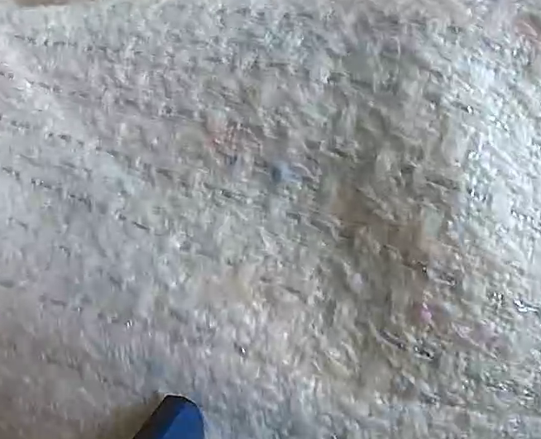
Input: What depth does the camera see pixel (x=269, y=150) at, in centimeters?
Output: I'd say 11.2cm.
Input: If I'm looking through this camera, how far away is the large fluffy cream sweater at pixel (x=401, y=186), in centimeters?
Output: Estimated at 9.7cm.
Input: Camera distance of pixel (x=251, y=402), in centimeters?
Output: It's about 10.5cm away.
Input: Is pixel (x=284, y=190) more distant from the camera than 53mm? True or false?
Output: true
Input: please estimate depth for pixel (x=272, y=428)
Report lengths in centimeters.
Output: Close to 10.3cm.
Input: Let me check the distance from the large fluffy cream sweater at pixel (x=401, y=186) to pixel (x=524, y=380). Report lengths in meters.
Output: roughly 0.047m
